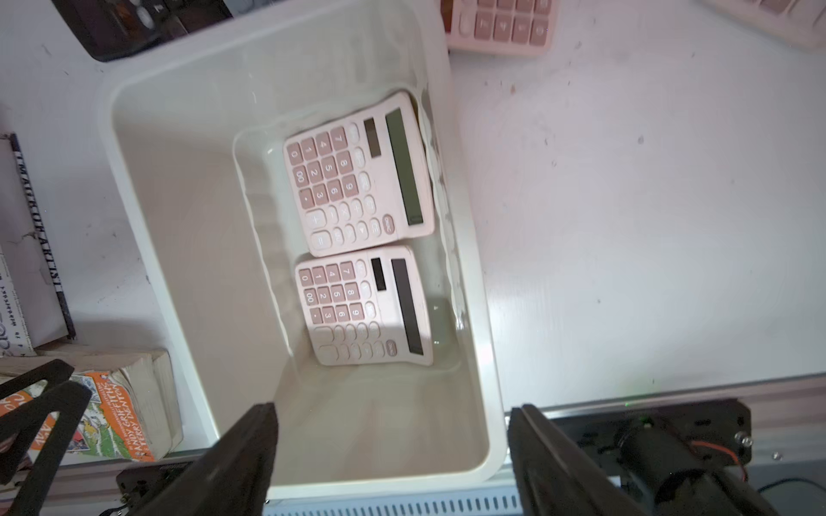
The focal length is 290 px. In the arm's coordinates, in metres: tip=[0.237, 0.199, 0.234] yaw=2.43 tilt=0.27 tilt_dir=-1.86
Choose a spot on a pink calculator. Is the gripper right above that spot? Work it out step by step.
Pink calculator: at (509, 27)
Where the gripper would land: (425, 258)
Offset right in the picture ~ 0.069 m
Offset up in the picture ~ 0.198 m
Picture right, in the arm's axes = (cos(yaw), sin(yaw)) = (cos(2.43), sin(2.43)) = (-0.757, 0.653)
Picture up, in the arm's axes = (-sin(yaw), cos(yaw)) = (-0.653, -0.757)
Move = offset right * picture right + offset up * picture up = 0.069 * (-0.757, 0.653) + 0.198 * (-0.653, -0.757) = (-0.182, -0.105) m
New position = tip + move = (0.237, 0.199) + (-0.182, -0.105) = (0.055, 0.094) m
Distance to move = sqrt((-0.182)**2 + (-0.105)**2) = 0.210 m
Lined up (within 0.02 m)? 0.210 >= 0.02, so no
